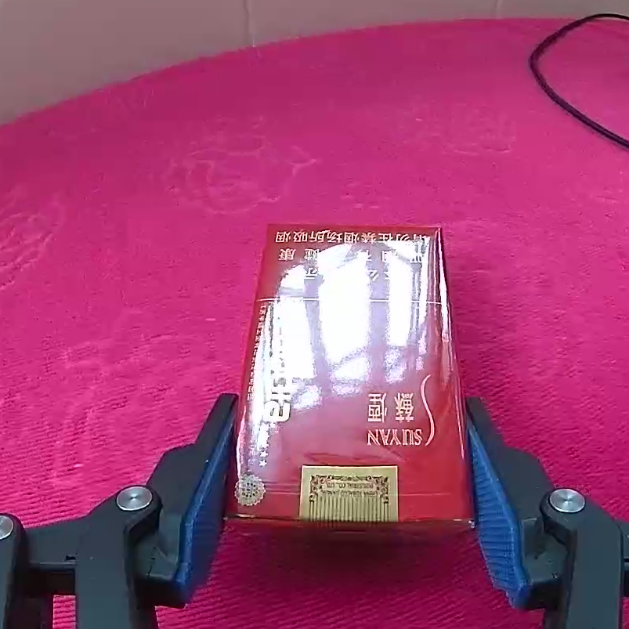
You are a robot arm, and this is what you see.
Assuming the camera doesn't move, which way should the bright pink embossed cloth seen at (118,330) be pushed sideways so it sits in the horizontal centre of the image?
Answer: Right.
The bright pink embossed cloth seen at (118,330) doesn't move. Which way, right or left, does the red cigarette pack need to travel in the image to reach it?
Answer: Left.
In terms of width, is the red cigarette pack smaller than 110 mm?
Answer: Yes.
